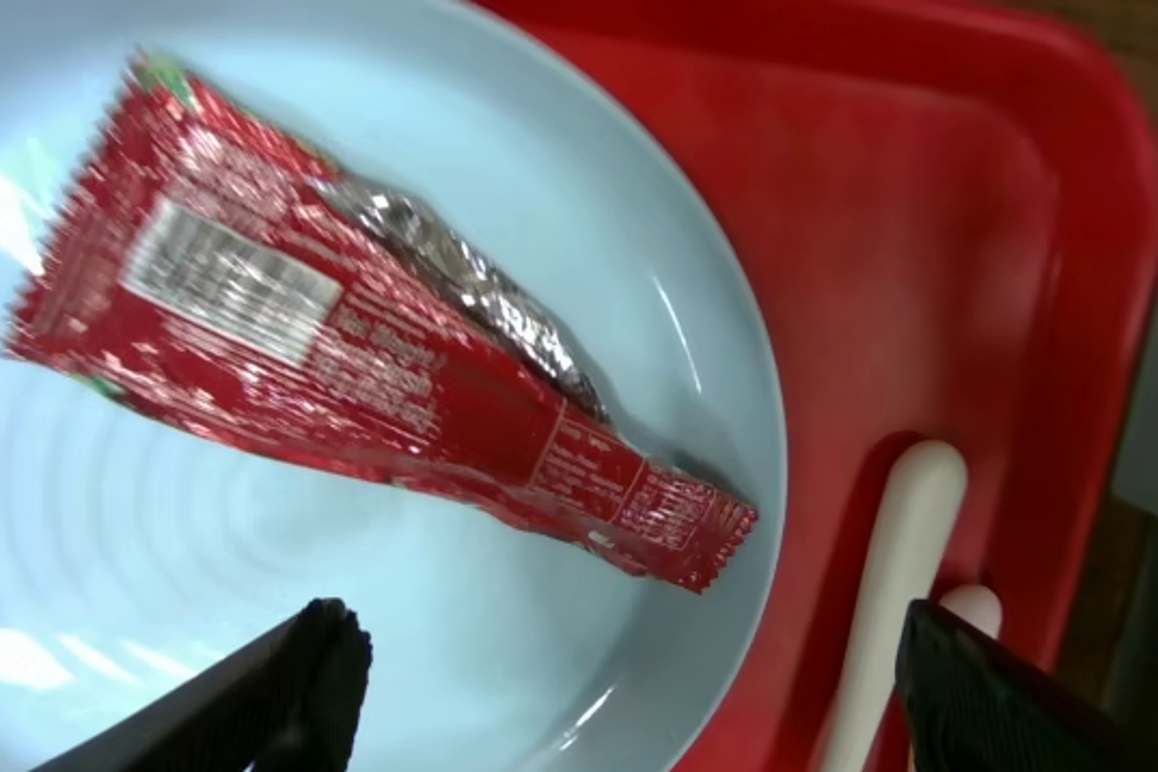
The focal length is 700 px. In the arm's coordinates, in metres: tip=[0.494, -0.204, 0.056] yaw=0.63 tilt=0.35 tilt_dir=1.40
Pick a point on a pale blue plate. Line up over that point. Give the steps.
Pale blue plate: pixel (141, 542)
Spot straight below the gripper: (569, 511)
Error right in the picture ≈ -0.082 m
Error up in the picture ≈ -0.005 m
Picture right, in the arm's axes = (cos(yaw), sin(yaw)) = (cos(0.63), sin(0.63)) = (0.808, 0.589)
Picture up, in the arm's axes = (-sin(yaw), cos(yaw)) = (-0.589, 0.808)
Move = error right × picture right + error up × picture up = -0.082 × (0.808, 0.589) + (-0.005) × (-0.589, 0.808) = (-0.063, -0.052) m
Goal = tip + move = (0.494, -0.204) + (-0.063, -0.052) = (0.431, -0.256) m
Distance to move = √((-0.063)² + (-0.052)²) = 0.082 m
Lined up already (within 0.02 m)? 0.082 ≥ 0.02, so no
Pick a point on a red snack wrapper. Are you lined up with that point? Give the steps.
Red snack wrapper: pixel (216, 300)
Spot straight below the gripper: (569, 511)
Error right in the picture ≈ -0.061 m
Error up in the picture ≈ 0.042 m
Picture right, in the arm's axes = (cos(yaw), sin(yaw)) = (cos(0.63), sin(0.63)) = (0.808, 0.589)
Picture up, in the arm's axes = (-sin(yaw), cos(yaw)) = (-0.589, 0.808)
Move = error right × picture right + error up × picture up = -0.061 × (0.808, 0.589) + 0.042 × (-0.589, 0.808) = (-0.074, -0.002) m
Goal = tip + move = (0.494, -0.204) + (-0.074, -0.002) = (0.420, -0.206) m
Distance to move = √((-0.074)² + (-0.002)²) = 0.074 m
Lined up (within 0.02 m)? 0.074 ≥ 0.02, so no
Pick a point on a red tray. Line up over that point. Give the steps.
Red tray: pixel (913, 147)
Spot straight below the gripper: (569, 511)
Error right in the picture ≈ 0.080 m
Error up in the picture ≈ 0.074 m
Picture right, in the arm's axes = (cos(yaw), sin(yaw)) = (cos(0.63), sin(0.63)) = (0.808, 0.589)
Picture up, in the arm's axes = (-sin(yaw), cos(yaw)) = (-0.589, 0.808)
Move = error right × picture right + error up × picture up = 0.080 × (0.808, 0.589) + 0.074 × (-0.589, 0.808) = (0.021, 0.107) m
Goal = tip + move = (0.494, -0.204) + (0.021, 0.107) = (0.515, -0.097) m
Distance to move = √(0.021² + 0.107²) = 0.109 m
Lined up already (within 0.02 m)? 0.109 ≥ 0.02, so no
